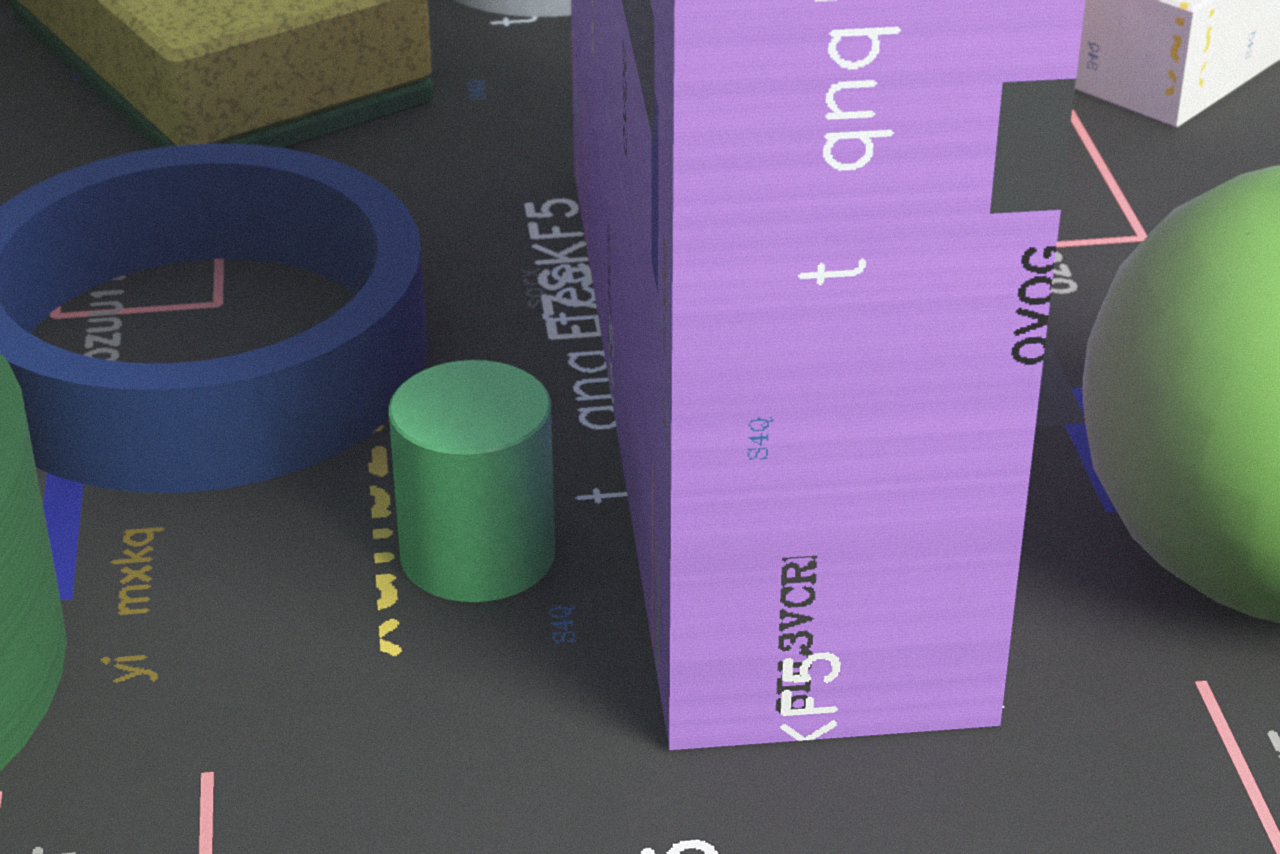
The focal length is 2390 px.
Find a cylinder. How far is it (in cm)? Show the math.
Location: (473, 480)
Edges: (467, 361), (479, 601)
Span in the image = sqrt((479 - 467)**2 + (601 - 361)**2) = 240 px
Real span ~ 4.3 cm
Distance = focal length * real span / span in the image = 2390 * 4.3 / 240 = 42.8 cm
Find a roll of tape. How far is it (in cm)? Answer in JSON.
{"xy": [228, 397], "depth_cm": 44.4}
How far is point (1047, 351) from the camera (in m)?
0.49
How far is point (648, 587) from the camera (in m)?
0.42
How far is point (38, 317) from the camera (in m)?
0.50
